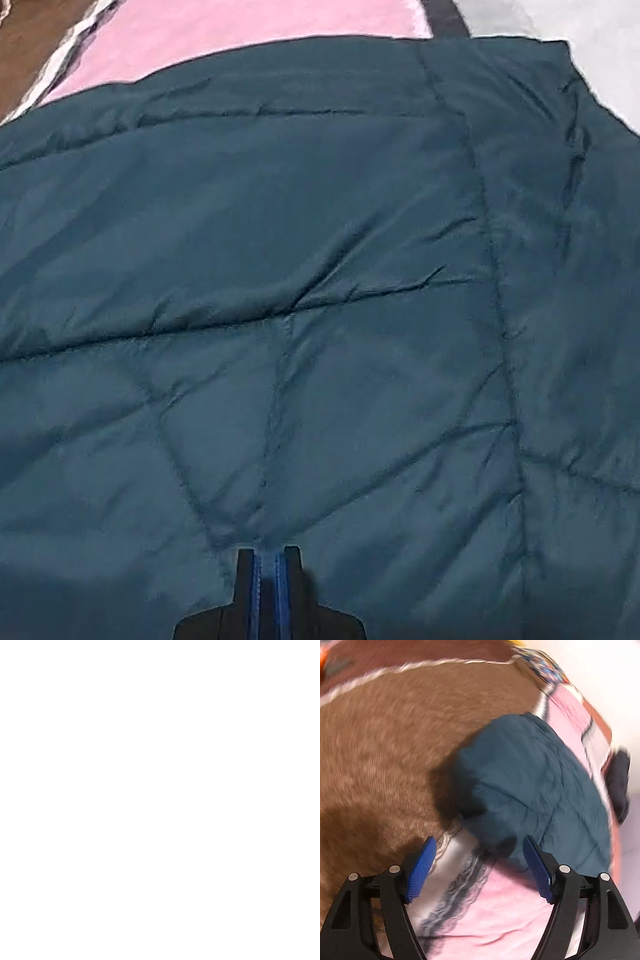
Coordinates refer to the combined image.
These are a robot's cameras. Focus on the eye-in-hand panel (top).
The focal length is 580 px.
Are the camera and the surface at [437, 561] separated by more than 0.06 m? (yes/no)
Answer: Yes
So how far away from us is the teal quilted jacket seen at [274, 315] in this picture?
Answer: 0.183 m
Which of the surface at [460, 85] and the surface at [603, 189] is at the greater distance from the camera?
Answer: The surface at [460, 85]
Which has the larger depth value, the surface at [449, 123] or the surface at [443, 391]?
Answer: The surface at [449, 123]
Is it more than 0.5 m from the camera to the surface at [161, 338]? (yes/no)
Answer: No
The surface at [126, 266] — depth?
Answer: 0.194 m
